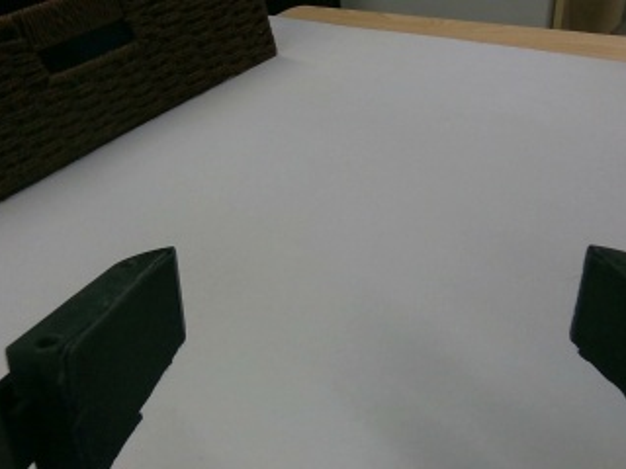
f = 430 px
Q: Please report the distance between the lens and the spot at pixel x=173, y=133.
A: The depth is 407 mm.
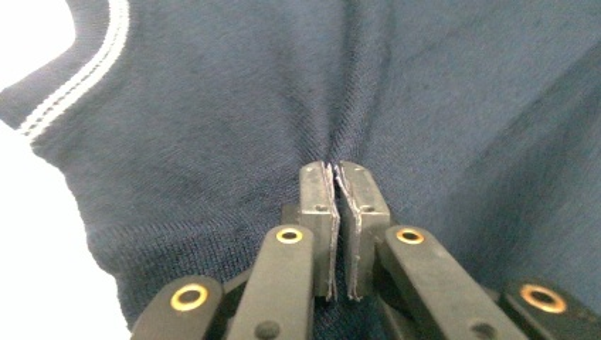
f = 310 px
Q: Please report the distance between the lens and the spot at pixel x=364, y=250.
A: The depth is 80 mm.
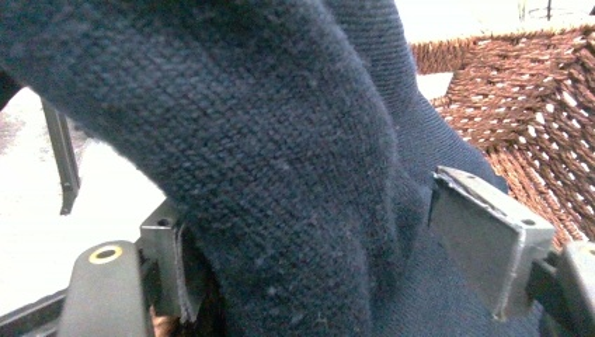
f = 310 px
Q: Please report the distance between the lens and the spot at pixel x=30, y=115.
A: The depth is 1218 mm.
